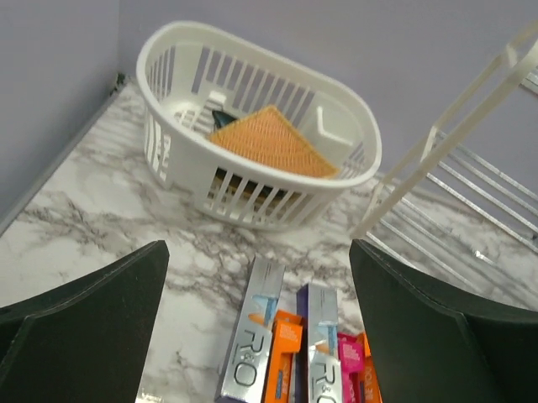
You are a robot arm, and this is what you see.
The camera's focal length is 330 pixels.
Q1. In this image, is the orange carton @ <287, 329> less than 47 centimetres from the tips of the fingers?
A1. Yes.

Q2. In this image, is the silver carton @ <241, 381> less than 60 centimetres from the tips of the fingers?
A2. Yes.

